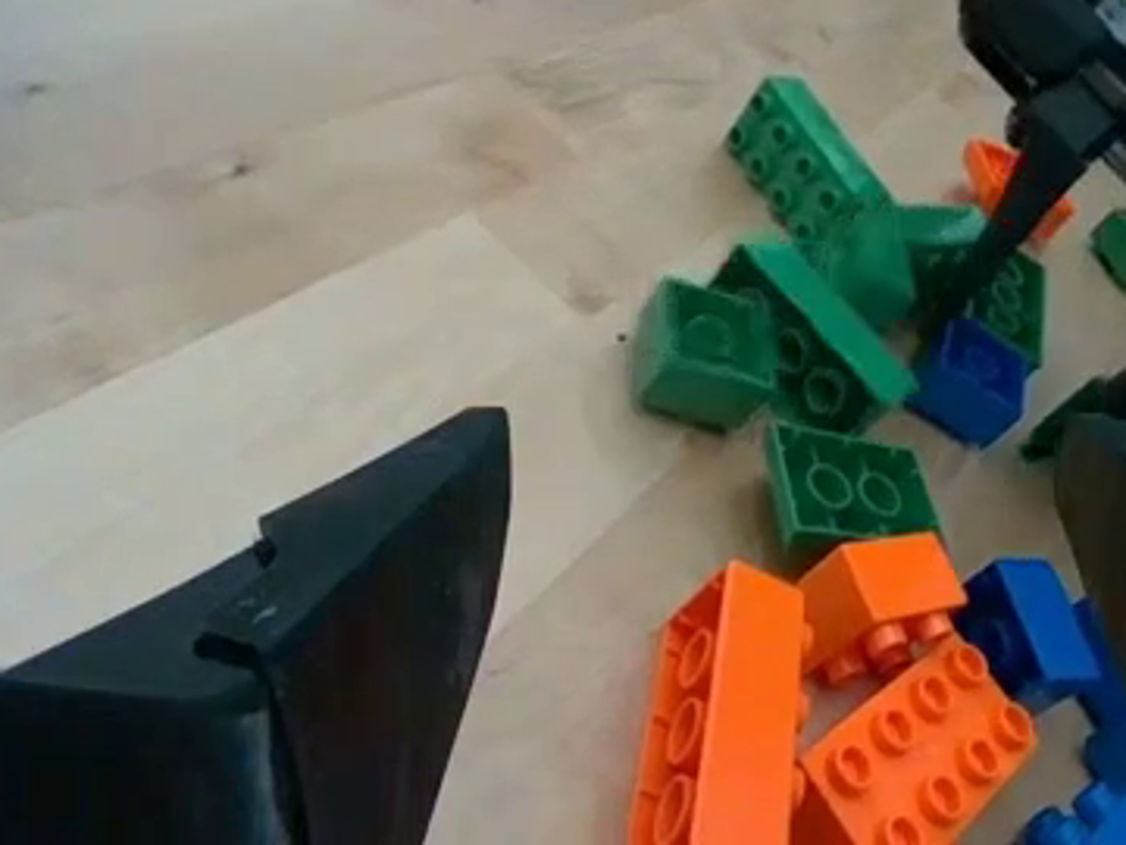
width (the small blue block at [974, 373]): 0.04 m
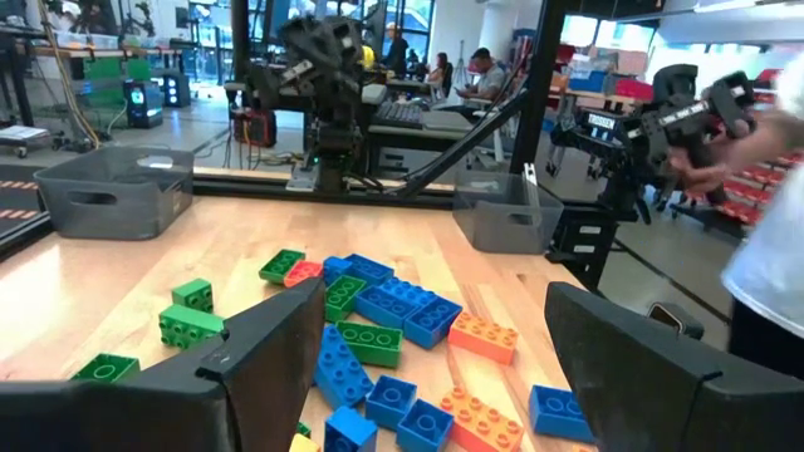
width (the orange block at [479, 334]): 0.03 m
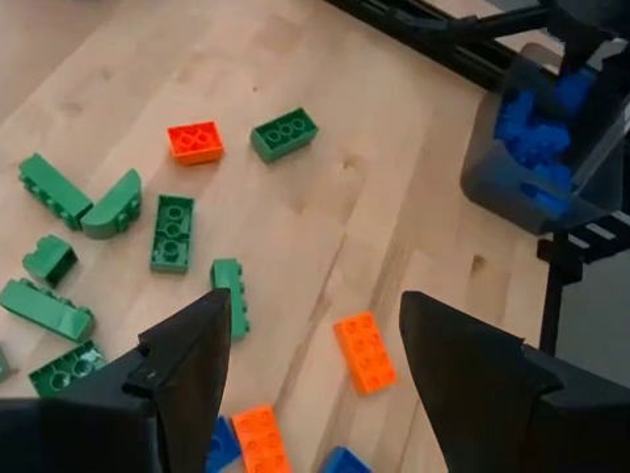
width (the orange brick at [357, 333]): 0.03 m
